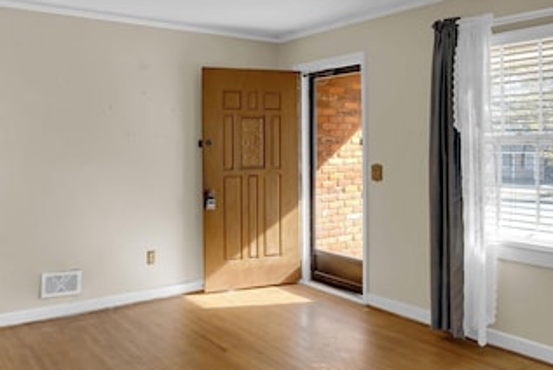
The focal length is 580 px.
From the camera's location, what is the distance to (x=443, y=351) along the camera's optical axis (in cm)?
396

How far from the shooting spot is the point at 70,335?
14.7ft

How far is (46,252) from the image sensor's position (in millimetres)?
4851

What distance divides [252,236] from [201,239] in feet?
1.59

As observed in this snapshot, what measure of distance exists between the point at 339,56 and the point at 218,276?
2336 mm

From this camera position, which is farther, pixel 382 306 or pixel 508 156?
pixel 382 306

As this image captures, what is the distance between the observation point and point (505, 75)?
3.87 m

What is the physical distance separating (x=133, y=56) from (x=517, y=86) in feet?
10.6

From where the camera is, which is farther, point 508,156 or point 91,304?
point 91,304

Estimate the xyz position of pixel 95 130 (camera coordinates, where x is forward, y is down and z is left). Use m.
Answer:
(5.04, -0.47, 1.53)

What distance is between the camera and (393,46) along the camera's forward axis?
15.5ft

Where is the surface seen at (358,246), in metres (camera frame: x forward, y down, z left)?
(5.97, 0.63, -0.84)

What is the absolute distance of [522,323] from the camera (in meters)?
3.83

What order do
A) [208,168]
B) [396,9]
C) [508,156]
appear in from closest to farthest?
[508,156] → [396,9] → [208,168]

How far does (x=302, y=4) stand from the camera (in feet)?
15.3

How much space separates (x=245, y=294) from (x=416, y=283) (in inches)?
66.3

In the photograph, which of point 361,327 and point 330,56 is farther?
point 330,56

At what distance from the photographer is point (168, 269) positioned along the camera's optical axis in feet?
18.1

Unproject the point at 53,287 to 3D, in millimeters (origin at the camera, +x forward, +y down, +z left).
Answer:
(4900, 819, 1802)

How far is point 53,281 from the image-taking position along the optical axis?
489 centimetres

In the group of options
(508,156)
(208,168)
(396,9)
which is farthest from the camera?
(208,168)

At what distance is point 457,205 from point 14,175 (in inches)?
132

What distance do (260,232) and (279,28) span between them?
2005 mm
